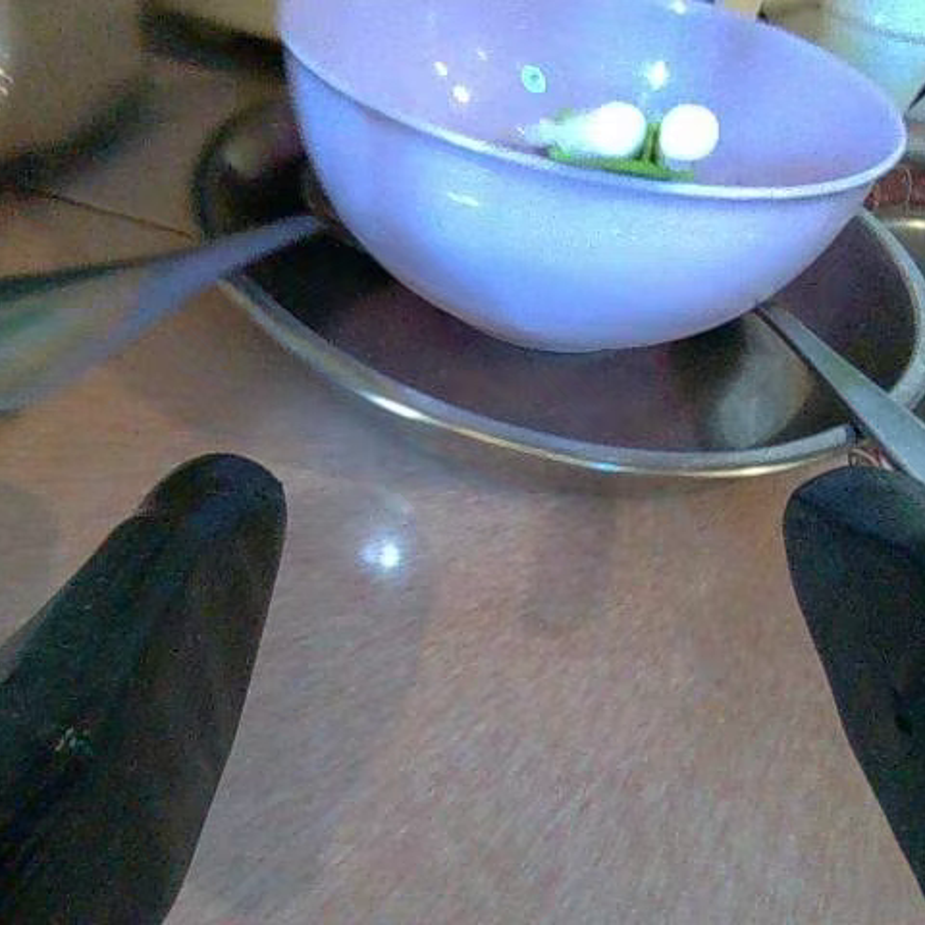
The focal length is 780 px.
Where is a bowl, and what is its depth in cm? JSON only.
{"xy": [594, 214], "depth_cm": 12.7}
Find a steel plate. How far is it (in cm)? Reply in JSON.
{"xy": [633, 413], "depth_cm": 19.1}
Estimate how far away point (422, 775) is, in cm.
12.5
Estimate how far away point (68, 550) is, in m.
0.137
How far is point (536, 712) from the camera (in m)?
0.136
